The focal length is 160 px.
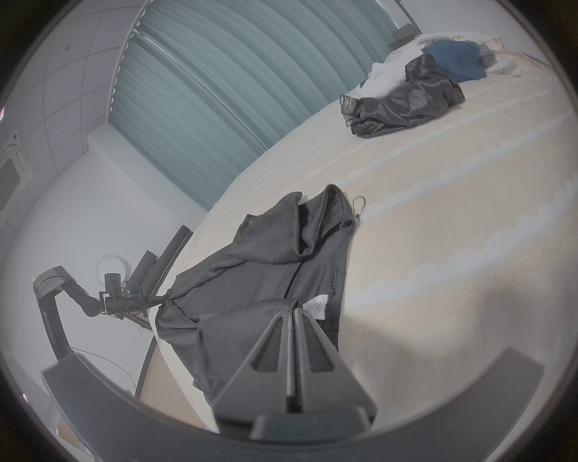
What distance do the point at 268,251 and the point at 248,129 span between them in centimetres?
165.8

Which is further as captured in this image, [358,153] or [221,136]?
[221,136]

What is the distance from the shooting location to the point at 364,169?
18.4cm

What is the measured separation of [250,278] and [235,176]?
193.1cm

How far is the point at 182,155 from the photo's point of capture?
1691 millimetres

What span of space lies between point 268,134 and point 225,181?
2.901 ft

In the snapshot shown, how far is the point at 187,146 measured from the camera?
1589mm

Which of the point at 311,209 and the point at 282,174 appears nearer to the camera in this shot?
the point at 311,209

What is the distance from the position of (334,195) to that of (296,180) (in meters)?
0.155

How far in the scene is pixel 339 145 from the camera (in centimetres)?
28.8

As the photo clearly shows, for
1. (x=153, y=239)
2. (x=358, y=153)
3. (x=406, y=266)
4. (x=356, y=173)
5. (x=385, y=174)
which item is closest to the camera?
(x=406, y=266)

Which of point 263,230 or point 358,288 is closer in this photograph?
point 358,288

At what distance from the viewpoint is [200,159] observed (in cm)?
172.7

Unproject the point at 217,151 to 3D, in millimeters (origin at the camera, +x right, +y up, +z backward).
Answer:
(-834, 943, -1620)

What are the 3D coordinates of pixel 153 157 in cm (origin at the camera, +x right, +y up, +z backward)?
(-199.8, 109.7, -171.7)

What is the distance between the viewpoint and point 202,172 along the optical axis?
73.81 inches

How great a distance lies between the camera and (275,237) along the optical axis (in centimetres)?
18.7

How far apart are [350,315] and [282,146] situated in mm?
916

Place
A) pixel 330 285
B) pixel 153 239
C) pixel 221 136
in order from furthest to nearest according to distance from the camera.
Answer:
1. pixel 153 239
2. pixel 221 136
3. pixel 330 285

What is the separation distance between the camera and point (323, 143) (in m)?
0.368

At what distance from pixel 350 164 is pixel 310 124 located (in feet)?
2.335

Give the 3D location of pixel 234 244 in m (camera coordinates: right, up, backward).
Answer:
(-0.091, -0.023, -0.253)

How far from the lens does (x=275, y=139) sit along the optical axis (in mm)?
1439
